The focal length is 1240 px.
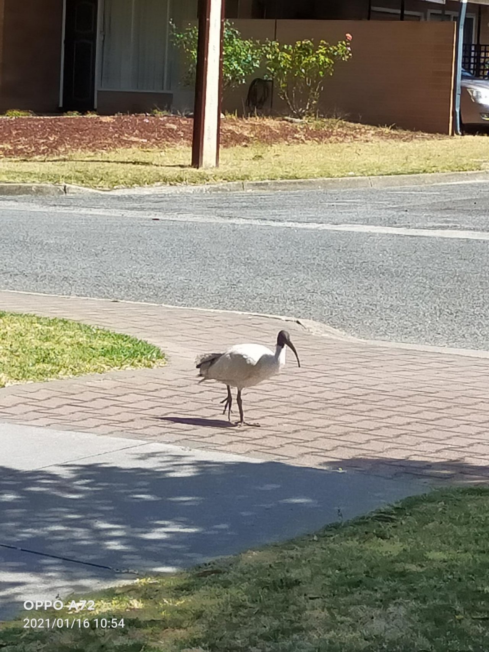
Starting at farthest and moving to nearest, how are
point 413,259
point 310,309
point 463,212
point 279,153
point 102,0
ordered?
point 102,0, point 279,153, point 463,212, point 413,259, point 310,309

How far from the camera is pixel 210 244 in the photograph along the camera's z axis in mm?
13391

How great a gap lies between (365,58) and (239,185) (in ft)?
35.0

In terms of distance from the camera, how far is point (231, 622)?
3.70 metres

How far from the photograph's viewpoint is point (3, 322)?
8672 mm

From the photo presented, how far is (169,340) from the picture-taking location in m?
8.75

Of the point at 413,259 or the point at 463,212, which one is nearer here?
the point at 413,259

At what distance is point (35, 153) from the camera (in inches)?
860

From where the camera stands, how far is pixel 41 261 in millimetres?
12133

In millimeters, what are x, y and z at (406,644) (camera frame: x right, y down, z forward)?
(457, 896, 3504)

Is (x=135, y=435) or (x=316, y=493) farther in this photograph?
(x=135, y=435)

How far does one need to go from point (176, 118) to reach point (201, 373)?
65.9 ft

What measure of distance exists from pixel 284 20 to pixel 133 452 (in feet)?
81.8

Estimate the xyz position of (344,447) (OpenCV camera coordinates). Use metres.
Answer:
(0.49, 0.60, 6.18)

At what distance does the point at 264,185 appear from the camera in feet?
63.3

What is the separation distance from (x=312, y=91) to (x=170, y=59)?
14.6 ft

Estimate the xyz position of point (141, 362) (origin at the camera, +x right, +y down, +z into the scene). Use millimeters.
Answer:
(-653, 231, 7914)

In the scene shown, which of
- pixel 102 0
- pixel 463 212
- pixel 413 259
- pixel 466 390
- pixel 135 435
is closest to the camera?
pixel 135 435

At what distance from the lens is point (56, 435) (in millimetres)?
6207

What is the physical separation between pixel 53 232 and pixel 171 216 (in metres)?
2.17

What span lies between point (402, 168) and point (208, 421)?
15.2m

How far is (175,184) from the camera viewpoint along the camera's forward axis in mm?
19156

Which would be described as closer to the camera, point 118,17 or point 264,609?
point 264,609
